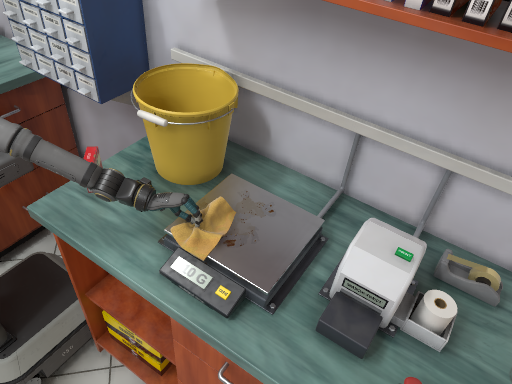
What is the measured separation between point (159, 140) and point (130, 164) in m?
0.21

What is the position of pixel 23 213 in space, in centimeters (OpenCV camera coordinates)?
(-108.8, 10.1, 189.4)

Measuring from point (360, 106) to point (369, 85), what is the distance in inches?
2.43

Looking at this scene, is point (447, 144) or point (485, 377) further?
point (447, 144)

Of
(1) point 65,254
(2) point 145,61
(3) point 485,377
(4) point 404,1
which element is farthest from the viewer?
(2) point 145,61

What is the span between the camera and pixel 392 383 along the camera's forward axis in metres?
0.80

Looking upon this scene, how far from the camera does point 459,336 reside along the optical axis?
888 millimetres

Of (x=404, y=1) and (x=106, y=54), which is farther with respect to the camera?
(x=106, y=54)

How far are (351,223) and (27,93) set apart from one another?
4.608 feet

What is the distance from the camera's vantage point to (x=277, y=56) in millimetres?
1097

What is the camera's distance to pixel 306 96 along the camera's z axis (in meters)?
1.11

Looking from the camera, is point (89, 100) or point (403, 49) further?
point (89, 100)

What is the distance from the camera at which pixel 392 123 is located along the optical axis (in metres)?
1.01

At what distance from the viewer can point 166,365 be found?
151.0cm

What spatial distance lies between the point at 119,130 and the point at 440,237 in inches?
51.83

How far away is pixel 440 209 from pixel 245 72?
2.174 ft

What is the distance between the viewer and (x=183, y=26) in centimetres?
122.7

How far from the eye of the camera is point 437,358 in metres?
0.85

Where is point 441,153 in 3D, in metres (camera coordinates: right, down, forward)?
(0.440, -0.091, 0.959)

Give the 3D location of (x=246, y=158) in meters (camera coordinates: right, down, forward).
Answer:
(-0.031, -0.108, 1.304)

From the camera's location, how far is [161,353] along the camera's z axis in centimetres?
128.0

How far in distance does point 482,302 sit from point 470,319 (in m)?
0.07

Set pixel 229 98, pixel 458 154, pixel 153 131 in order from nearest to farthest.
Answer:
1. pixel 458 154
2. pixel 153 131
3. pixel 229 98
